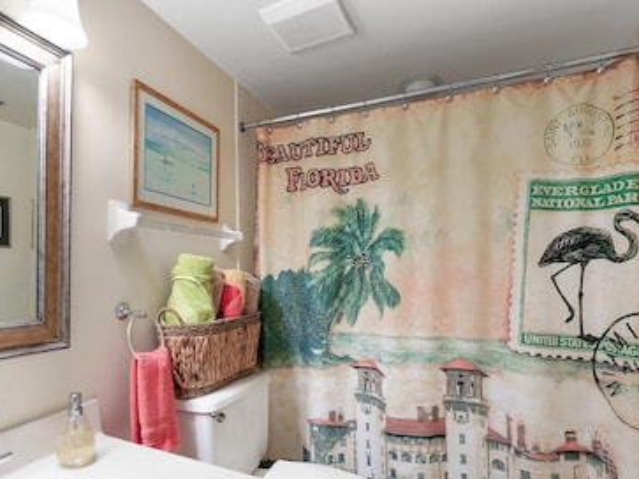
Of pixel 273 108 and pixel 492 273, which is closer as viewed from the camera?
pixel 492 273

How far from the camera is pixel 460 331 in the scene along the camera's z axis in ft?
4.84

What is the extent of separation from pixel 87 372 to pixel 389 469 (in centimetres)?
117

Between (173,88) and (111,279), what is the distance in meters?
0.73

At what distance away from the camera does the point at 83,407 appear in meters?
0.86

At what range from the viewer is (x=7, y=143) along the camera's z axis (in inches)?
31.1

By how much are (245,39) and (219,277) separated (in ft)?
2.95

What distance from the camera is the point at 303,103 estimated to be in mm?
2051

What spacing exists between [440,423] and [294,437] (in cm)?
58

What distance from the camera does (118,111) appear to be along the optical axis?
1.09 meters

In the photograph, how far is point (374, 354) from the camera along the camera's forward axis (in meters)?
1.52

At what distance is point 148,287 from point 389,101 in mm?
1169

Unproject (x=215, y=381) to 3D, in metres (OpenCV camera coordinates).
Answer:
(-0.35, 0.47, 1.18)

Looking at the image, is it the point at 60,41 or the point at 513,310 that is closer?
the point at 60,41

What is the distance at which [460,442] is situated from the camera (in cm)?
143

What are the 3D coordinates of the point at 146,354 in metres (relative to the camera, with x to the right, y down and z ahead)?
(-0.50, 0.33, 0.99)

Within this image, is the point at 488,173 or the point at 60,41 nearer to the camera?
the point at 60,41

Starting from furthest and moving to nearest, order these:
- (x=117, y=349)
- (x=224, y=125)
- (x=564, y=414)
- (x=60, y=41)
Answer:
1. (x=224, y=125)
2. (x=564, y=414)
3. (x=117, y=349)
4. (x=60, y=41)

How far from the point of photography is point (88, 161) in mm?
975

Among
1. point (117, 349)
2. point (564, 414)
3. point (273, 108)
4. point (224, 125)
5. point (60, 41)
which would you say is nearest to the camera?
point (60, 41)

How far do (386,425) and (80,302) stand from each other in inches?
46.7

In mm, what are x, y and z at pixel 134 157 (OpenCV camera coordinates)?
(-583, -248, 1121)

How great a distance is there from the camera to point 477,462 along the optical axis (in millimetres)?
1418
